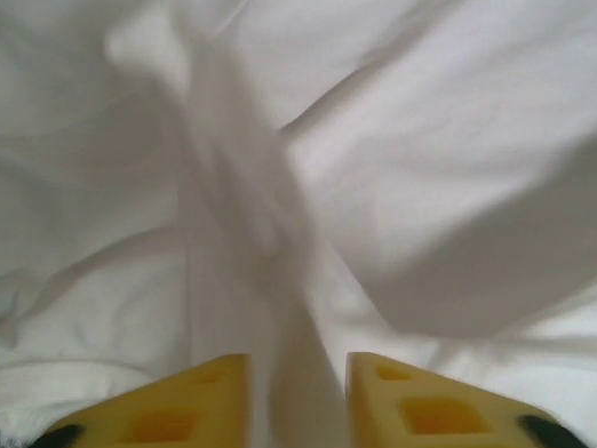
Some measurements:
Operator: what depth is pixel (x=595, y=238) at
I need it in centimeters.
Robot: Depth: 19.4 cm.
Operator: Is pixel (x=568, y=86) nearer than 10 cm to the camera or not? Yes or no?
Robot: No
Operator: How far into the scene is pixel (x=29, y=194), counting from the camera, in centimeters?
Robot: Looks like 20.3 cm.
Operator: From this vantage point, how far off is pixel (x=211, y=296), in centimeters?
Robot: I'd say 20.1 cm.
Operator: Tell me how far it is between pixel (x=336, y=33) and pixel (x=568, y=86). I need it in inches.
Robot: 4.1 in or so.
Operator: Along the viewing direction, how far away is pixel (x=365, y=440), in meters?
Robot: 0.078 m.
